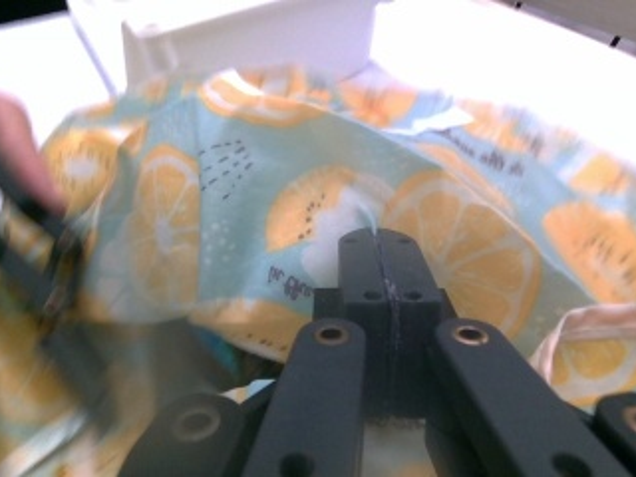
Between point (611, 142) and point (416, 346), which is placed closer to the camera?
point (416, 346)

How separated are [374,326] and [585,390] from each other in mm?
81

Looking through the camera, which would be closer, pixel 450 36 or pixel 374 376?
pixel 374 376

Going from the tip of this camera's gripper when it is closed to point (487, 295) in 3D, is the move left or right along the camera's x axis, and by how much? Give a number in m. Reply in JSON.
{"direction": "right", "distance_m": 0.030}

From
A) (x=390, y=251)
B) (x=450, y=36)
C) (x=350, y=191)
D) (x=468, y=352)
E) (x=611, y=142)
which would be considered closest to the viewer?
(x=468, y=352)

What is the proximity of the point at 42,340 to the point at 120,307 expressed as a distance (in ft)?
0.137

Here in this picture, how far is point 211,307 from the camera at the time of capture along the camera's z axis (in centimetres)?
13.5

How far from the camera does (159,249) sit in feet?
0.482

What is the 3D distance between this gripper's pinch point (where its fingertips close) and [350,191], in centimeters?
2.3

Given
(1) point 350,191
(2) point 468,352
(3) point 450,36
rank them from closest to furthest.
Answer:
(2) point 468,352
(1) point 350,191
(3) point 450,36

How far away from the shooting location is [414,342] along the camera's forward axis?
0.078m

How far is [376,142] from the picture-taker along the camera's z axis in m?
0.123

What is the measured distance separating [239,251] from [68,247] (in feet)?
0.246

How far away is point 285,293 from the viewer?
110 millimetres

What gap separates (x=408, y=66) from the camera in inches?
14.48

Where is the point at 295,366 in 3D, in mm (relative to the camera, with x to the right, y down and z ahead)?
(-3, 18, 62)

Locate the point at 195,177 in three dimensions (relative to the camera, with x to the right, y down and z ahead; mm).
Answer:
(-41, -21, 148)

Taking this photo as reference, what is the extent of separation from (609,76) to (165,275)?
1.221ft

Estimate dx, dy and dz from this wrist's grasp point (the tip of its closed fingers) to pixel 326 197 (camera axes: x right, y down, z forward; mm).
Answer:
(-11, -18, 12)

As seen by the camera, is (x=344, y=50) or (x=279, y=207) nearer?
(x=279, y=207)

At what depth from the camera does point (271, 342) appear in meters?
0.112

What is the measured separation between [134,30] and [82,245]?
0.154m

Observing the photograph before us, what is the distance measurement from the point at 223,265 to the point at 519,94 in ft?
0.966

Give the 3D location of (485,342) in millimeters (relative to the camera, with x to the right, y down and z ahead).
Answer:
(26, 16, 66)

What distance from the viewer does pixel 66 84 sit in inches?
15.16

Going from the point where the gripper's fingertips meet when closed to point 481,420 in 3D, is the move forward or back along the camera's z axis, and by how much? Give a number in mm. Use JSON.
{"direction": "back", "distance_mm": 59}

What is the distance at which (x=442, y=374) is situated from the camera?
66 millimetres
